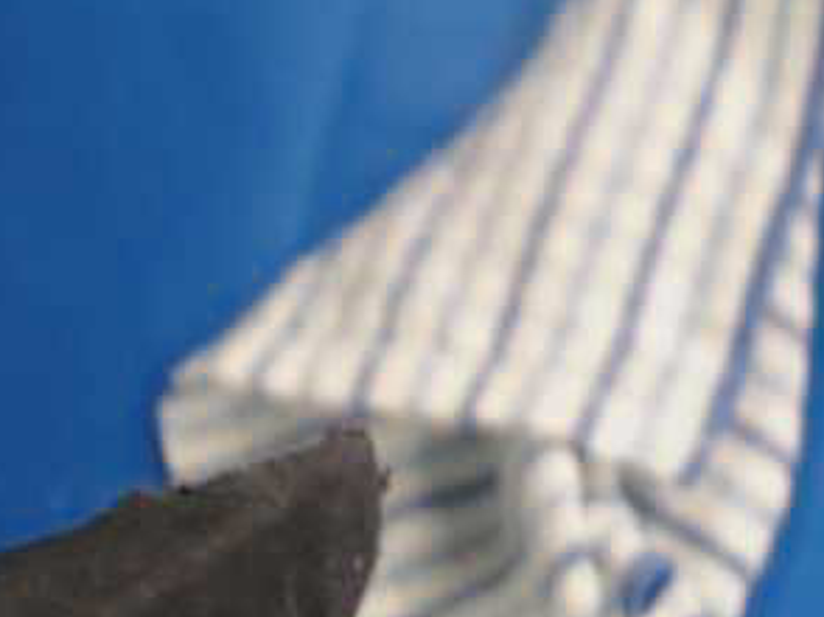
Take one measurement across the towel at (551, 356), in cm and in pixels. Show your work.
Real size ≈ 13.5 cm
Endpoints: (299, 263), (801, 449)
Size in pixels = √((801 − 299)² + (449 − 263)²) = 535 px
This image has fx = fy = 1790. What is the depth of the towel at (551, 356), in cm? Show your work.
Depth = focal length × real size / size in pixels = 1790 × 13.5 / 535 = 45.2 cm
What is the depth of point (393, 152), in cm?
46.5
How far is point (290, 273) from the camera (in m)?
0.449
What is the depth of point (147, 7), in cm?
48.7
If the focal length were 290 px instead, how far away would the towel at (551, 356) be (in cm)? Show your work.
Depth = focal length × real size / size in pixels = 290 × 13.5 / 535 = 7.3 cm
